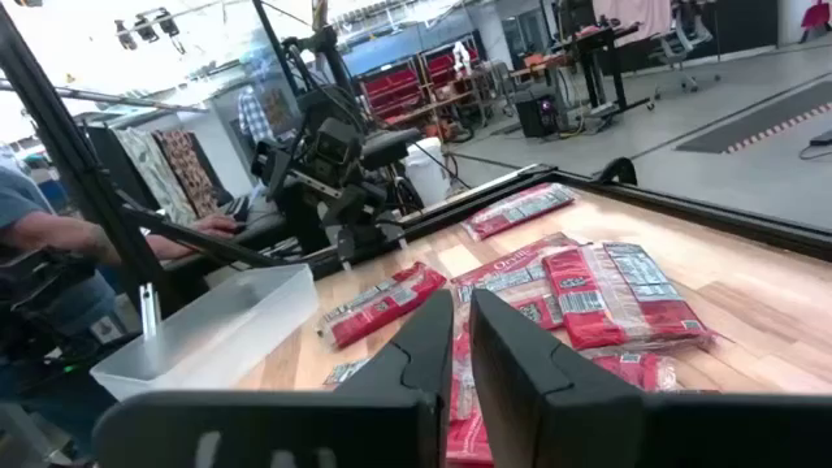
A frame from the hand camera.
**Question:** Which way is the barcode packet at (628,312) from the fingertips, left or right, and how far?
**Answer:** right: 0.158 m

**Question:** Which way is the red bag at (399,294) from the fingertips, left or right, and how far?
**Answer:** left: 0.035 m

**Question:** vertical gripper-frame offset to the barcode packet at (628,312)?
**Answer:** down: 0.120 m

**Question:** distance camera the red bag at (399,294)
**Answer:** roughly 0.526 m

**Question:** The barcode packet at (628,312): still ahead of the fingertips after they advance 0.09 m in the direction they face?
**Answer:** yes

